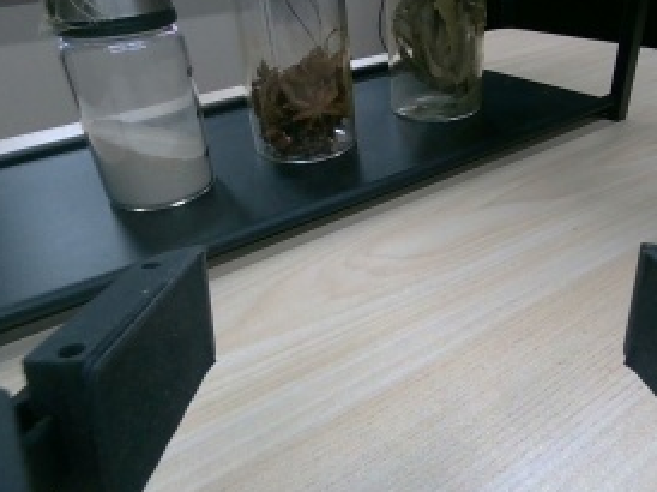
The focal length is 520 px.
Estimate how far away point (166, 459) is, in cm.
15.2
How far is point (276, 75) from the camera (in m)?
0.286
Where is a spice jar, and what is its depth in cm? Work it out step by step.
Location: (111, 15)
Opposite edges: (78, 104), (191, 71)
Span in the image = √((191 − 78)² + (104 − 71)²) = 118 px
True span ≈ 5.4 cm
Distance from the camera = focal length × true span ÷ span in the image = 520 × 5.4 ÷ 118 = 23.8 cm
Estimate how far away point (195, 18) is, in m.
1.503
